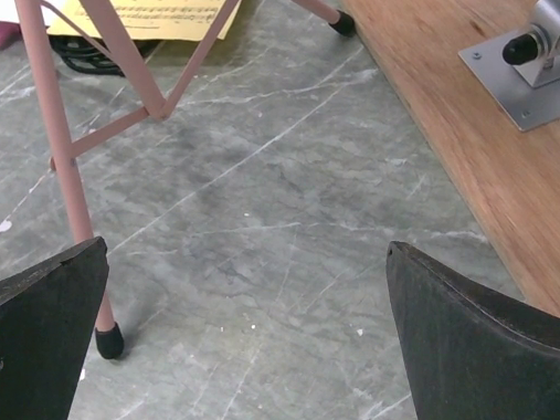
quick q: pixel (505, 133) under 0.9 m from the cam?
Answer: yep
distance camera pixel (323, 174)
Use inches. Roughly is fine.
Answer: About 16 in from the camera.
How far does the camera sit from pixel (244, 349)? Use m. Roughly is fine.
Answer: About 0.36 m.
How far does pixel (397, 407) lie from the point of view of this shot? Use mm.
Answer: I'd say 324 mm.
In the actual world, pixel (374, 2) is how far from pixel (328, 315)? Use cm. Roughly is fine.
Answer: I get 32 cm.
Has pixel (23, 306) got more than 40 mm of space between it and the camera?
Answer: yep
